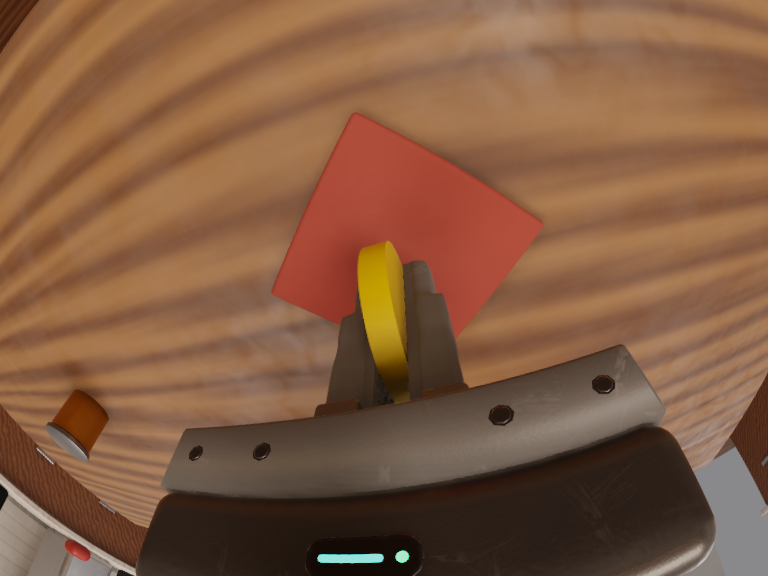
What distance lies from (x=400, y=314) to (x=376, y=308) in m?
0.012

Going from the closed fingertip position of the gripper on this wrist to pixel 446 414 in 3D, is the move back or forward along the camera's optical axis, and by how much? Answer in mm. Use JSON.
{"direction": "back", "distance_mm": 92}

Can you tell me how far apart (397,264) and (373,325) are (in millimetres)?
41

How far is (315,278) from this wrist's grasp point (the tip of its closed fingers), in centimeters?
5.2

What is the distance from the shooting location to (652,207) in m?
0.157

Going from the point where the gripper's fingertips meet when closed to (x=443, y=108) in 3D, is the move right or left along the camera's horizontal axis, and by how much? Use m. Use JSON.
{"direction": "right", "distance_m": 0.021}

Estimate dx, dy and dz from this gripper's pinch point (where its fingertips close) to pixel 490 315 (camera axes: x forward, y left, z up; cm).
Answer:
(4.5, -5.7, -1.8)

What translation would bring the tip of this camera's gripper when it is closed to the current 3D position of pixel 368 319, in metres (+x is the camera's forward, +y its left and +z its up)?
(-0.055, 0.011, -0.010)

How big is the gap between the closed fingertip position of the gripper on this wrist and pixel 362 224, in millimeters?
36

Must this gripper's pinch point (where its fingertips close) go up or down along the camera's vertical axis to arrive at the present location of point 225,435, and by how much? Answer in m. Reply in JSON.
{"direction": "down", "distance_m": 0.037}

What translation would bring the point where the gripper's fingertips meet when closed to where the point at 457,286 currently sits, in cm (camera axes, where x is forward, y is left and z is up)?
(2.9, -3.3, 0.0)

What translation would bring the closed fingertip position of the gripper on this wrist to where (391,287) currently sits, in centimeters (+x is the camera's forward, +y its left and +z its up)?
(-4.9, 0.4, -0.1)

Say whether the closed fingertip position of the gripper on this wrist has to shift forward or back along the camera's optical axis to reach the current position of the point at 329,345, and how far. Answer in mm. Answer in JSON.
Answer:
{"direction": "forward", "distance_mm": 61}

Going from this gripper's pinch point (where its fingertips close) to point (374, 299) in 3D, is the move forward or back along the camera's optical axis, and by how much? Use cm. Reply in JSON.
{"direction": "back", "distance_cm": 5.4}

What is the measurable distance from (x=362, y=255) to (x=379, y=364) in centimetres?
3.6

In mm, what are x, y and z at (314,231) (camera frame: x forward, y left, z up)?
(170, 35, 28)

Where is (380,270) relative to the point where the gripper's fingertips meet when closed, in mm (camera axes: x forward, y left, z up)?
(-49, 7, 4)

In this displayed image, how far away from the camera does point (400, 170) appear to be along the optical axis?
0.153 m

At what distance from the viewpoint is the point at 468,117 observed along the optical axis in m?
0.143

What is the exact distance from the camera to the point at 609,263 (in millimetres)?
178
